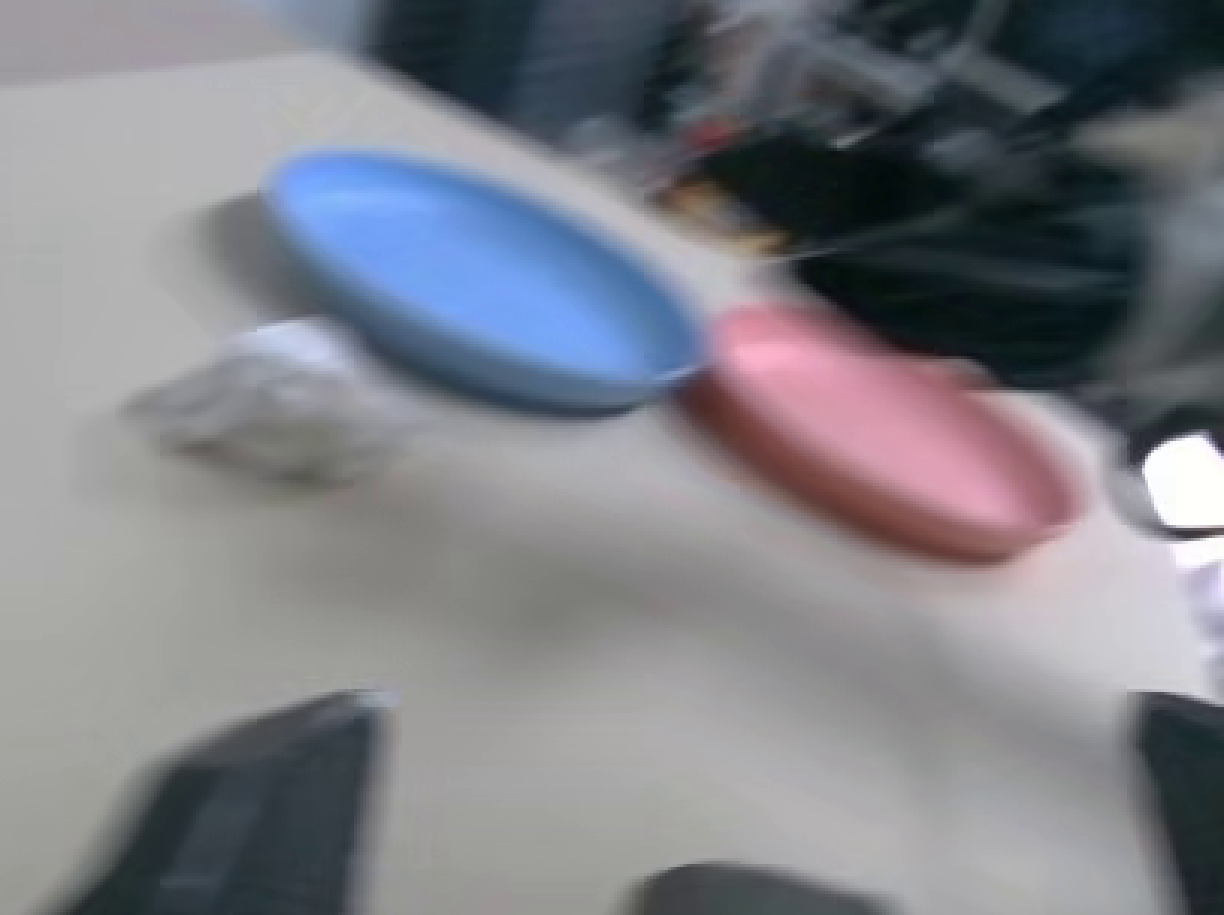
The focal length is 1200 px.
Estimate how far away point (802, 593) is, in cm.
41.7
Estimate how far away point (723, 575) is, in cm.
40.7
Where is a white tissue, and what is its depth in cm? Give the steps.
Pixel: (285, 409)
Endpoints: (230, 344), (315, 483)
Span in the image = sqrt((315 - 230)**2 + (483 - 344)**2) = 163 px
Real span ~ 4.6 cm
Distance = focal length * real span / span in the image = 1200 * 4.6 / 163 = 33.9 cm
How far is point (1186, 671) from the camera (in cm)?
49.2
